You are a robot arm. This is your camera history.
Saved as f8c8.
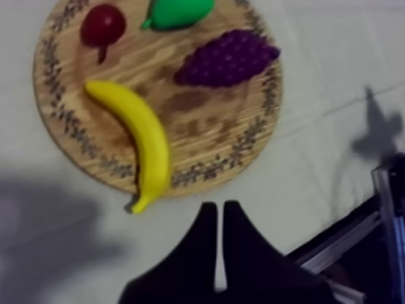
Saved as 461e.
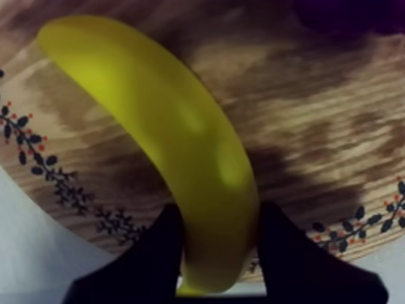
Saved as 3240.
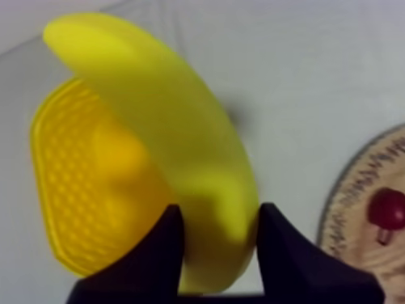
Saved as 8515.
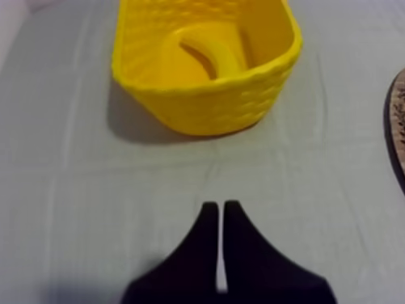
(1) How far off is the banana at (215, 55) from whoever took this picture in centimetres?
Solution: About 39.2 cm.
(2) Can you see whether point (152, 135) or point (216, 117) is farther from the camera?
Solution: Point (152, 135).
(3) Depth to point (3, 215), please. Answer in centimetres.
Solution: About 36.4 cm.
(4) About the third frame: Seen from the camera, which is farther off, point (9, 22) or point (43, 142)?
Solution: Point (9, 22).
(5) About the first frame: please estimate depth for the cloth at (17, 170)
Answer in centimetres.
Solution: About 31.8 cm.
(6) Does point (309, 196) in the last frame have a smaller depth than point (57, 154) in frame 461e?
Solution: No.
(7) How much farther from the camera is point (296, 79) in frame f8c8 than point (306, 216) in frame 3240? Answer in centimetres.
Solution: 8.7 cm.
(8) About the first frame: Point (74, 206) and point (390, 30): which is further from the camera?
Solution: Point (390, 30).
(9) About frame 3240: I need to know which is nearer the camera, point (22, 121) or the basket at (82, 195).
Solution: The basket at (82, 195).
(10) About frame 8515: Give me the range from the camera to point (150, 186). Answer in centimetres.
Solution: About 35.7 cm.
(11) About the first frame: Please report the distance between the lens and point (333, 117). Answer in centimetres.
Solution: About 47.6 cm.
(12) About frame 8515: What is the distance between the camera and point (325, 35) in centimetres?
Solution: About 43.6 cm.
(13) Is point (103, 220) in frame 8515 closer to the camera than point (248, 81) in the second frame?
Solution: No.
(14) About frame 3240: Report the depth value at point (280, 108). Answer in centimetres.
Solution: About 38.9 cm.
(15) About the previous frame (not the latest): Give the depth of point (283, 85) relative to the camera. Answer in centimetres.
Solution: About 39.0 cm.
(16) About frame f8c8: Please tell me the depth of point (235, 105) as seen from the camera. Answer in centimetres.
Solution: About 40.4 cm.
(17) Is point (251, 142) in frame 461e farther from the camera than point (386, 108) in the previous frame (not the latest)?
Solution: No.
